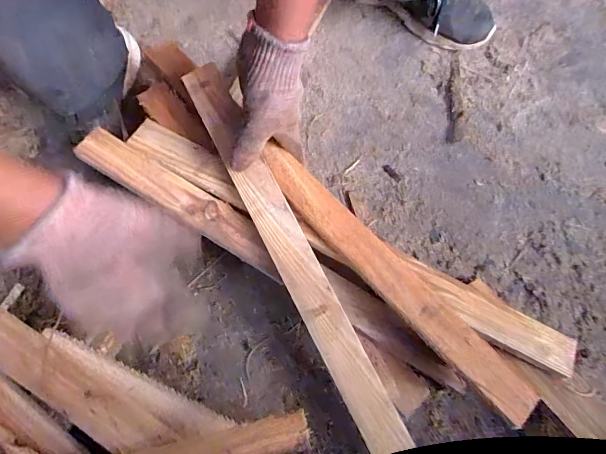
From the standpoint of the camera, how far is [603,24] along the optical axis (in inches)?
23.91

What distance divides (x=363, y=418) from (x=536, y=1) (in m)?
0.660

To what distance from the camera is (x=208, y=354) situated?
0.471 m

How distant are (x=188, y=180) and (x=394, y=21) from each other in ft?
1.360

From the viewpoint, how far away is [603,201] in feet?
1.687

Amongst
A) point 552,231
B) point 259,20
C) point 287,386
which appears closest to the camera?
point 259,20

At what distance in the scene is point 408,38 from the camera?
0.609m

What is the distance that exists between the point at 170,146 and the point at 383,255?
0.277m

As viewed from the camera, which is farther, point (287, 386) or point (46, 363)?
point (287, 386)

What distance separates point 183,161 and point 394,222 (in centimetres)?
27.6

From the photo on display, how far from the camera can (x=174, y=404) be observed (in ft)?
1.306

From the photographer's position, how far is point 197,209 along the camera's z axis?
44.8cm

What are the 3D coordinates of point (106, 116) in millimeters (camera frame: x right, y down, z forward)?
(-263, -148, 521)

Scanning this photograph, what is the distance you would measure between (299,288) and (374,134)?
268 mm

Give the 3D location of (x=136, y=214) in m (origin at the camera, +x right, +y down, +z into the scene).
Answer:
(-0.131, -0.010, 0.307)

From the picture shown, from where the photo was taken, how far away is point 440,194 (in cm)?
52.8

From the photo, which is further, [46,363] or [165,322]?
[165,322]

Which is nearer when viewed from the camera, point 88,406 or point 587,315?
point 88,406

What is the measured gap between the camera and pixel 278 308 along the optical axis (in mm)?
481

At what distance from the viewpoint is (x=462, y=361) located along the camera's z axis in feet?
1.241

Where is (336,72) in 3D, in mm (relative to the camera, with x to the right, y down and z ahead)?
(51, -235, 597)

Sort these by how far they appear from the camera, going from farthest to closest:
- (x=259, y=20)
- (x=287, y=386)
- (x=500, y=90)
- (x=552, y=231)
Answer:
(x=500, y=90) > (x=552, y=231) > (x=287, y=386) > (x=259, y=20)

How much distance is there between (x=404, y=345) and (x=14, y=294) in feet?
1.594
